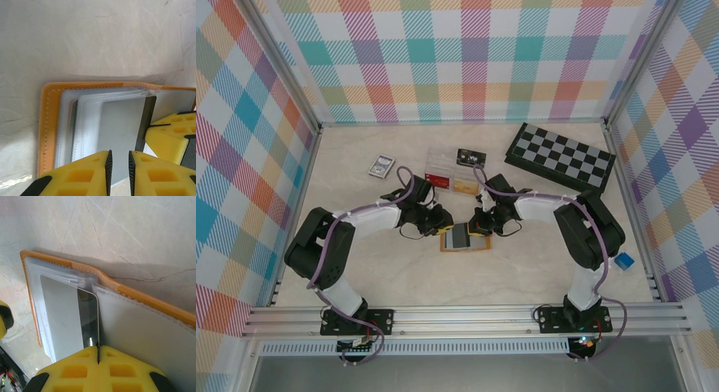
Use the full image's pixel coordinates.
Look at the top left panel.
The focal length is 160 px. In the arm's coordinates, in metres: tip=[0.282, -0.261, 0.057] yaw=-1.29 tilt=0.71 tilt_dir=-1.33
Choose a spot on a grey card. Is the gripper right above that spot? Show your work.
Grey card: at (117, 126)
Going straight down, the gripper lands at: (95, 136)
Error right in the image ≈ 0.019 m
Error up in the image ≈ 0.000 m
Image right, in the arm's axes = (cos(yaw), sin(yaw)) = (cos(-1.29), sin(-1.29)) = (0.277, -0.961)
Image up, in the arm's axes = (-sin(yaw), cos(yaw)) = (0.961, 0.277)
Move = error right × image right + error up × image up = 0.019 × (0.277, -0.961) + 0.000 × (0.961, 0.277) = (0.005, -0.018) m
Goal = tip + move = (0.282, -0.261) + (0.005, -0.018) = (0.287, -0.279) m
Distance to move = √(0.005² + (-0.018)²) = 0.019 m
Lined up (within 0.02 m)? 0.019 < 0.02, so yes
